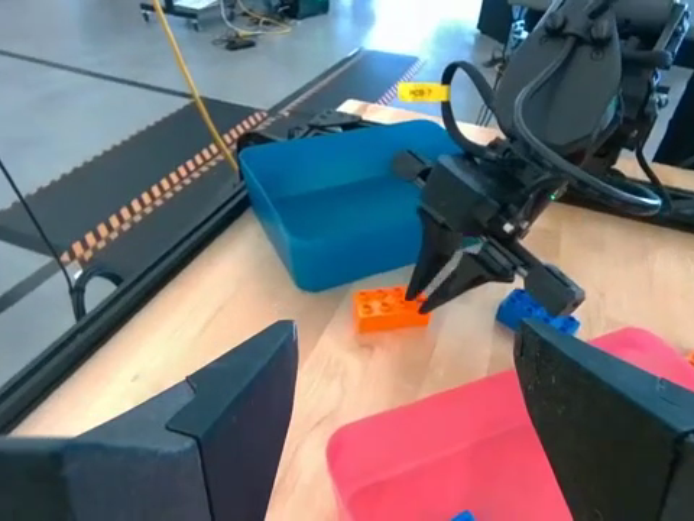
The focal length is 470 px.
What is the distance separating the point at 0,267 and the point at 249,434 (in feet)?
6.666

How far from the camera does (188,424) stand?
0.062m

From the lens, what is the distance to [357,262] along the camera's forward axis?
0.436 m

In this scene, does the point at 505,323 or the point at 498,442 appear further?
the point at 505,323

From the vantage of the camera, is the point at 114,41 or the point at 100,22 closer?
the point at 114,41

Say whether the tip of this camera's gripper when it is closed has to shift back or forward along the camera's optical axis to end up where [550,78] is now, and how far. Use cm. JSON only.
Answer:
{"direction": "forward", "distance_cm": 14.3}

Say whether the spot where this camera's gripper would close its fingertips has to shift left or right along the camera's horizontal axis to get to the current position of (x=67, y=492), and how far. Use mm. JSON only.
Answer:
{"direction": "left", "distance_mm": 36}

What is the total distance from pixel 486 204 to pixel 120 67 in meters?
3.609

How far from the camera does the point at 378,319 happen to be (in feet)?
1.313

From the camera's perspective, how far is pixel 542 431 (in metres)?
0.091

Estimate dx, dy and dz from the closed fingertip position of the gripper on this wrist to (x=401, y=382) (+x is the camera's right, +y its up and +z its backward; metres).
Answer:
(0.029, -0.077, -0.260)

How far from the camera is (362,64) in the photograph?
136.50 inches

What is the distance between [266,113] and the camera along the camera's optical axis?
9.087 ft

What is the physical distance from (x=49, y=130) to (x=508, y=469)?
287.2cm

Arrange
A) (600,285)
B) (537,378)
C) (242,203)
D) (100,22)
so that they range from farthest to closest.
(100,22) → (242,203) → (600,285) → (537,378)

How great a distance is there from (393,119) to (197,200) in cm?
148.5

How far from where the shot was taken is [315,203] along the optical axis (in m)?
0.551

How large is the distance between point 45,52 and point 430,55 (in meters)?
2.822

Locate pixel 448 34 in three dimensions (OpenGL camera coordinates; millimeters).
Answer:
(918, 2036, -4185)

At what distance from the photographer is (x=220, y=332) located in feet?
1.319

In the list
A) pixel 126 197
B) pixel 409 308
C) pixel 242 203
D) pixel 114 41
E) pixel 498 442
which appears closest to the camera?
pixel 498 442

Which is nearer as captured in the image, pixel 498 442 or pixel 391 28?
pixel 498 442

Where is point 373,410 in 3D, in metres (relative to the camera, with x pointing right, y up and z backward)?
(0.020, -0.112, -0.349)

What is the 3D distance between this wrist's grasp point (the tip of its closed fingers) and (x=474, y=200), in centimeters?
20.4

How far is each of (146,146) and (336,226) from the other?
2.197 metres

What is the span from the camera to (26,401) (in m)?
0.332

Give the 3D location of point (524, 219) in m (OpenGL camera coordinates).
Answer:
(0.127, 0.030, -0.332)
